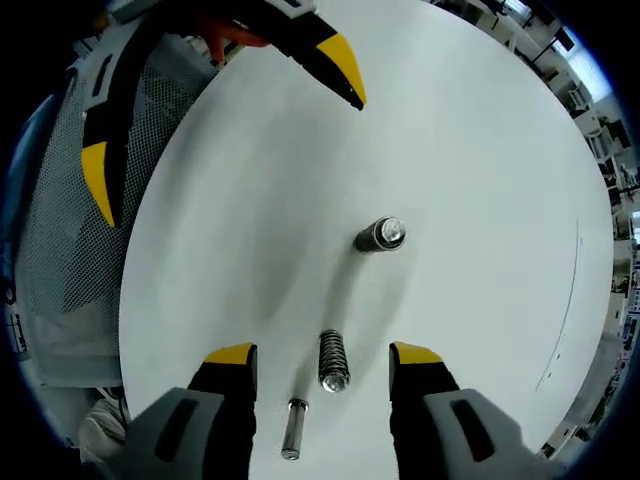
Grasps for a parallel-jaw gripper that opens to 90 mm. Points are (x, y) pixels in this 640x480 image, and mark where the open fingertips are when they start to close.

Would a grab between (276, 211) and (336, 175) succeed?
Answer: No

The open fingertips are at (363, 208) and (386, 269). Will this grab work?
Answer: Yes

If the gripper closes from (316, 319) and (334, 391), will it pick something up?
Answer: Yes

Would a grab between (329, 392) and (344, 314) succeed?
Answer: Yes

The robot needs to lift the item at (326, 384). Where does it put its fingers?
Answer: [[287, 366], [379, 345]]

